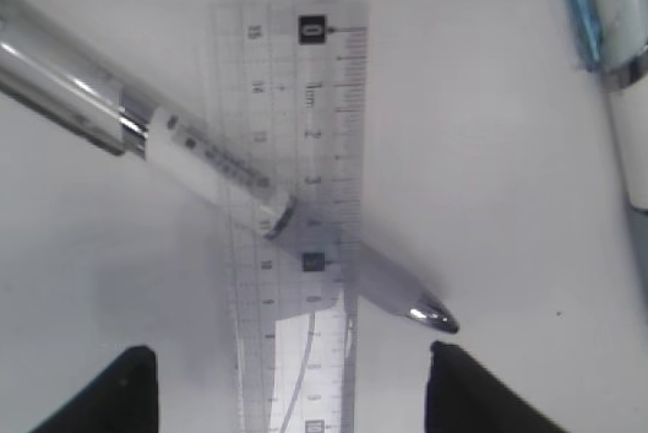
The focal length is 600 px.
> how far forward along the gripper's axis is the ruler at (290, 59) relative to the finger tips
3.1 centimetres.
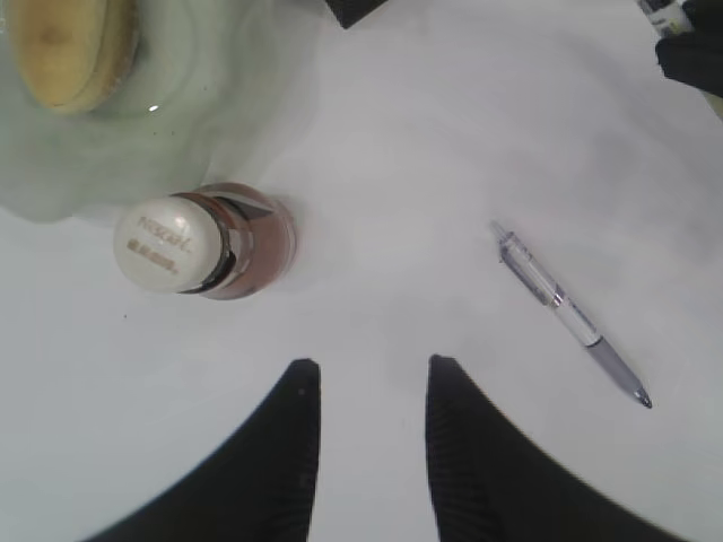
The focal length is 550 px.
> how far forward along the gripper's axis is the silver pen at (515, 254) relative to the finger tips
21.6 centimetres.
